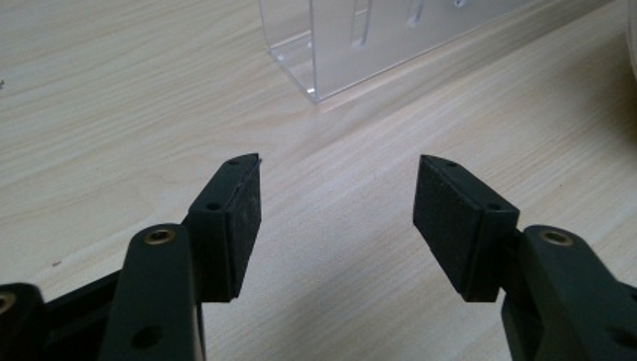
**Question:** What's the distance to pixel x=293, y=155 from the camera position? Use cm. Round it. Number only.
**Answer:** 18

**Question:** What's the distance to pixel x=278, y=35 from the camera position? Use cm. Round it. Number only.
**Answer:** 22

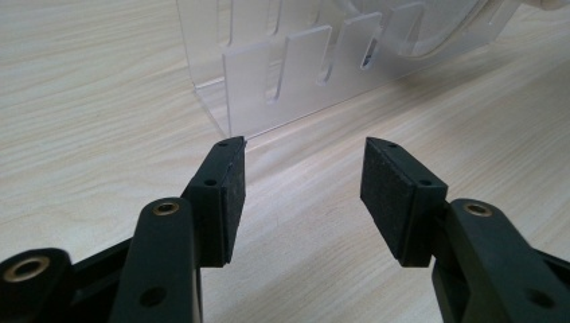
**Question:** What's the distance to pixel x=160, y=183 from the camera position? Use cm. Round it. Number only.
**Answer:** 17

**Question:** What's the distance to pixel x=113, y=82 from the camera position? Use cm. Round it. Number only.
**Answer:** 22

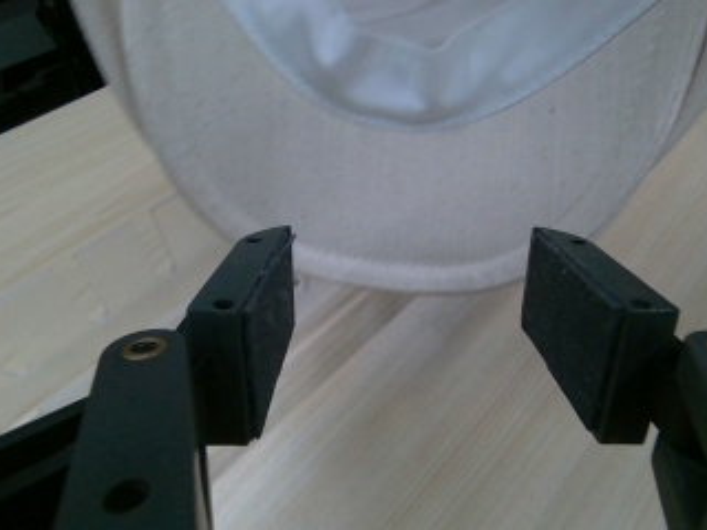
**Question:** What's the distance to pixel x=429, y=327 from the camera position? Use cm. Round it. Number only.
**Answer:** 25

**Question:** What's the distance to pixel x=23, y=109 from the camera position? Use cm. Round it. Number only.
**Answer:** 177

